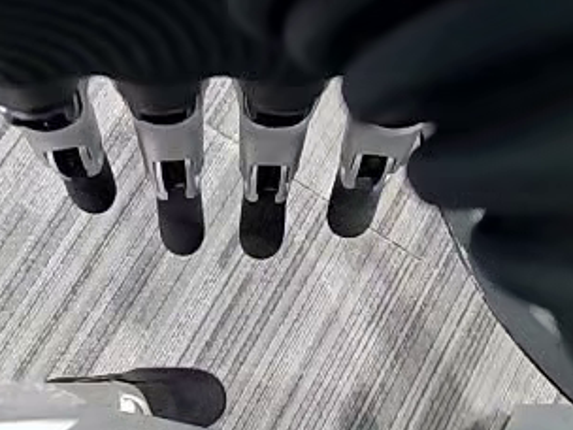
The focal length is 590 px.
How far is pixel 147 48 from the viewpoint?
86 mm

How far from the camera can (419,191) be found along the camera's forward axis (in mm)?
76

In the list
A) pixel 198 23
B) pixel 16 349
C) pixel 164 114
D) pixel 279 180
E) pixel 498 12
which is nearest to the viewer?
pixel 498 12

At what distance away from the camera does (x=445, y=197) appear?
7.1 centimetres

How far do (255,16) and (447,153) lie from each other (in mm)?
28

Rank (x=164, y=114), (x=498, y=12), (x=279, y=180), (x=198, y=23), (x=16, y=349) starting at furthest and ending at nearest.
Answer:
(x=16, y=349), (x=279, y=180), (x=164, y=114), (x=198, y=23), (x=498, y=12)

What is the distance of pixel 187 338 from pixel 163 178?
0.44m

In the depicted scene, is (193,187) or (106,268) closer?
(193,187)

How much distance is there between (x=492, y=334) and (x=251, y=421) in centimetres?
28.5

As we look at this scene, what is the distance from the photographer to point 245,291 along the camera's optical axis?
2.017 feet

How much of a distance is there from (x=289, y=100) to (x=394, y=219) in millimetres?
559

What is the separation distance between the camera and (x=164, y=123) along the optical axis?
0.473 ft

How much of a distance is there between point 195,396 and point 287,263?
6.89 inches

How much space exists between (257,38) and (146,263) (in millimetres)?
545

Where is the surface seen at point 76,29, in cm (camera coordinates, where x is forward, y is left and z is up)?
(8.3, 2.9, 2.5)

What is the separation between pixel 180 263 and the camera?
61.1cm

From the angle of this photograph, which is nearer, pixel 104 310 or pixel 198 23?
pixel 198 23

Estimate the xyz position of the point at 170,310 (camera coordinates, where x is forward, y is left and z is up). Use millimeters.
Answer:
(592, 120, -98)

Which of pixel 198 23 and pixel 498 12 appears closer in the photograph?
pixel 498 12

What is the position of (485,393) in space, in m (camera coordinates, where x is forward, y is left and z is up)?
(0.635, -0.216, -0.194)

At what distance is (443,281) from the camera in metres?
0.66

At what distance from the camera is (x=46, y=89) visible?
0.358 ft

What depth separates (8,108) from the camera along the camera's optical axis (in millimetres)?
117
